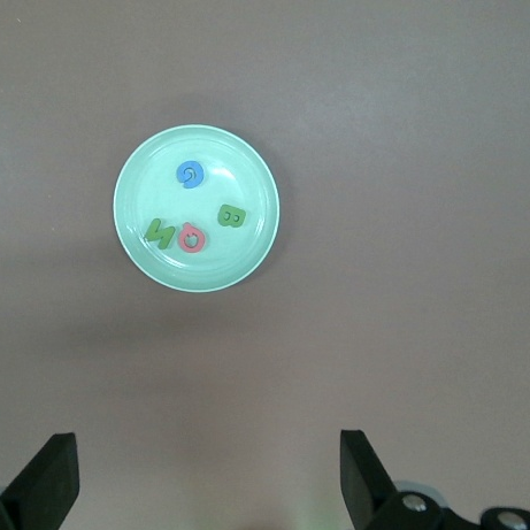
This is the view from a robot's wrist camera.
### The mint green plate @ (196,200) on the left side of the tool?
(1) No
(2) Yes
2

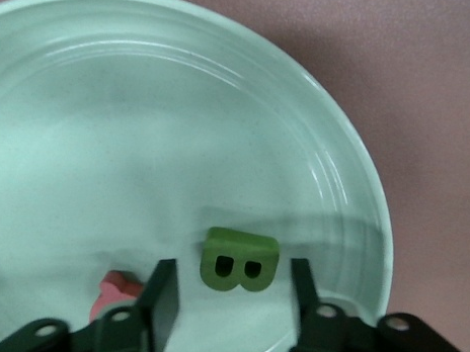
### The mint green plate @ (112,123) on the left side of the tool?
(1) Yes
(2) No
1

